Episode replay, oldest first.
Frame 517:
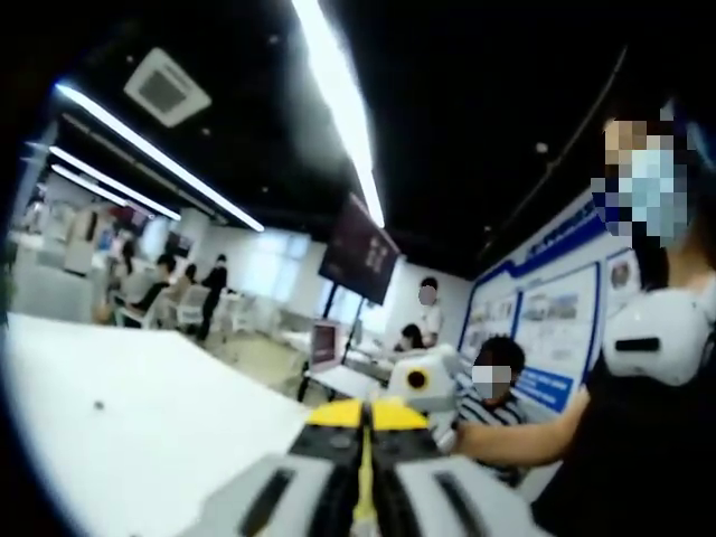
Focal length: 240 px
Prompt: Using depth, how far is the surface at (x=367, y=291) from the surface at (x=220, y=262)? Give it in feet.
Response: 9.9 feet.

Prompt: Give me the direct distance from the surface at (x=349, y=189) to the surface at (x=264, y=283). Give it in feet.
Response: 9.1 feet.

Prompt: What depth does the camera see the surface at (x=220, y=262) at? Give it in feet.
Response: 10.1 feet.

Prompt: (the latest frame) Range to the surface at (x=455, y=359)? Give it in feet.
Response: 0.8 feet.

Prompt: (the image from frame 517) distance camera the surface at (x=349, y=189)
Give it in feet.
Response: 10.8 feet.

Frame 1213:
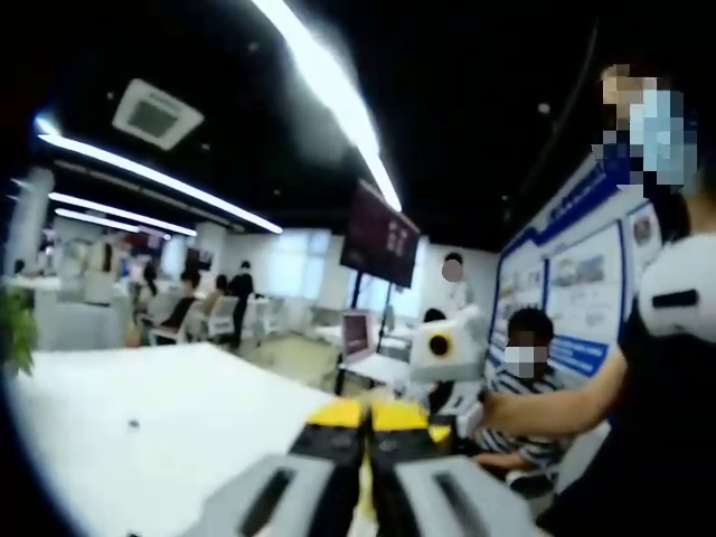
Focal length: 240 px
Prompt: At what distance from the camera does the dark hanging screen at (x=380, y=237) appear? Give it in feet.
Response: 3.2 feet.

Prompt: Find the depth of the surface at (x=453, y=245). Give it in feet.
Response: 14.2 feet.

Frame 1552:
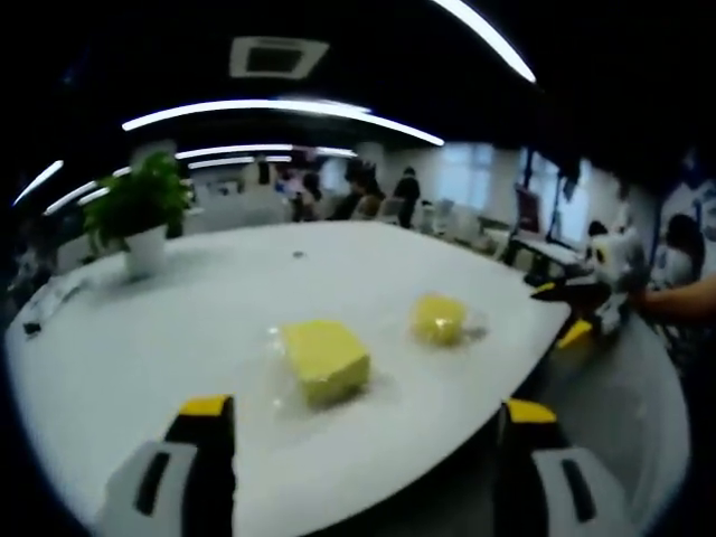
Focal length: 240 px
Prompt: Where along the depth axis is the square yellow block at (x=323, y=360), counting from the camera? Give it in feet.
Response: 0.7 feet.

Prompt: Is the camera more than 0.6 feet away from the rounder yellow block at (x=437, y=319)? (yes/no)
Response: Yes.

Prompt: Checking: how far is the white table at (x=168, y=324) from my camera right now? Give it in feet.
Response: 0.9 feet.

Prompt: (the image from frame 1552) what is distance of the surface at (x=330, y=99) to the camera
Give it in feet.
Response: 10.5 feet.

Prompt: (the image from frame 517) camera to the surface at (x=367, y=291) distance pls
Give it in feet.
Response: 3.7 feet.

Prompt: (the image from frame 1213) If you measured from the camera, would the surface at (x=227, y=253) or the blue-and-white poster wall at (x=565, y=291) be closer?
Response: The blue-and-white poster wall at (x=565, y=291).

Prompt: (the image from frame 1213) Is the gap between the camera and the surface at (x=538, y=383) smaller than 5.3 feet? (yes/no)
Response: Yes.

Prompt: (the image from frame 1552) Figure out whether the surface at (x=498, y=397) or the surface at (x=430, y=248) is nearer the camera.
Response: The surface at (x=498, y=397).

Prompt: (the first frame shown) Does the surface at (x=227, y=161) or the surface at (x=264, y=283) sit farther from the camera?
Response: The surface at (x=264, y=283).

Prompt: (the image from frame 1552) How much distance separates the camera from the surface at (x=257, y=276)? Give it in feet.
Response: 1.5 feet.

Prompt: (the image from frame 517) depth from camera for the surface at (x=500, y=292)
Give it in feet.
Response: 9.2 feet.

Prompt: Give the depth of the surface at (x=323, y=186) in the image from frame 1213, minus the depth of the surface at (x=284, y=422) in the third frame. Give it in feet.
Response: 11.1 feet.

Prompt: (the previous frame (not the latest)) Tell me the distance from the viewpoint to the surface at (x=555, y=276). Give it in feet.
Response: 5.6 feet.

